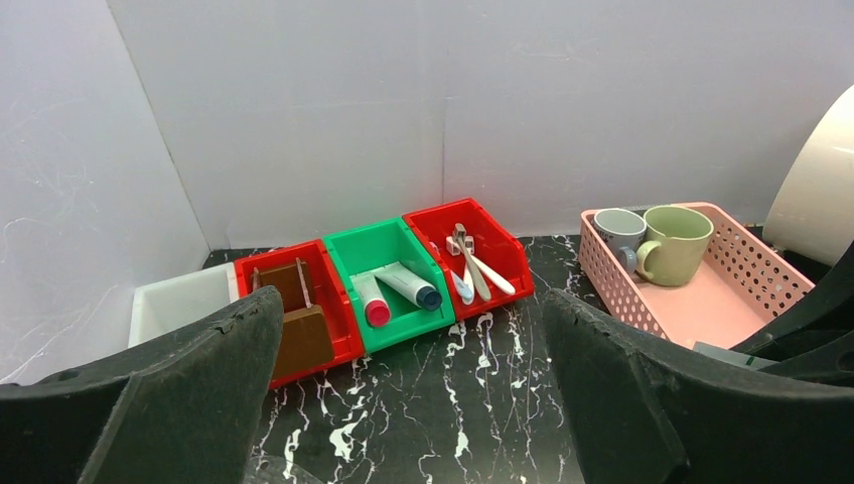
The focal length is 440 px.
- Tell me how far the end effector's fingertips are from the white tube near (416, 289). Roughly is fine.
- 39 centimetres.
